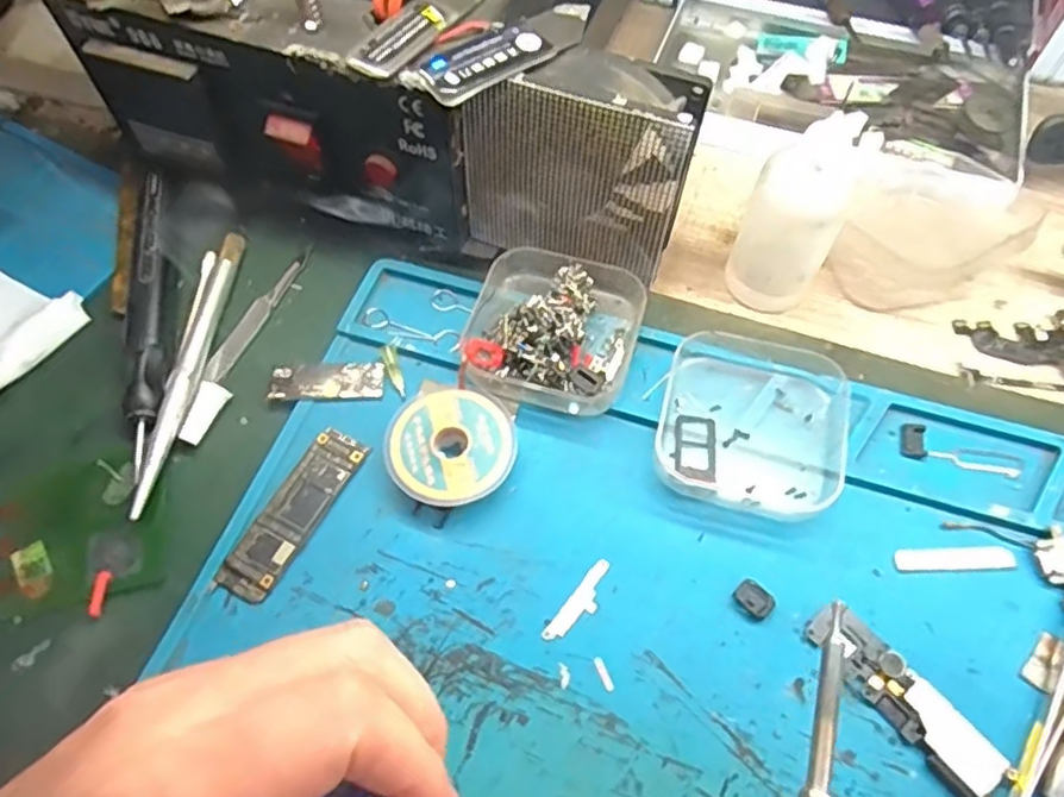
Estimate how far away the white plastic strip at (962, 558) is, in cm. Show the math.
Opposite edges: (893, 561), (1015, 558)
True span ≈ 4.1 cm
Span in pixels = √((1015 - 893)² + (561 - 558)²) = 122 px
Focal length ≈ 710 px
Distance from the camera = focal length · true span / span in pixels = 710 · 4.1 / 122 = 23.9 cm
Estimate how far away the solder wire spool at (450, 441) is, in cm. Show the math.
Opposite edges: (383, 448), (517, 448)
True span ≈ 4.8 cm
Span in pixels = 517 - 383 = 134 px
Distance from the camera = focal length · true span / span in pixels = 710 · 4.8 / 134 = 25.4 cm
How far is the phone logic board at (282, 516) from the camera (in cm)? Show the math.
Opposite edges: (348, 436), (233, 594)
True span ≈ 6.8 cm
Span in pixels = √((348 - 233)² + (594 - 436)²) = 195 px
Distance from the camera = focal length · true span / span in pixels = 710 · 6.8 / 195 = 24.8 cm
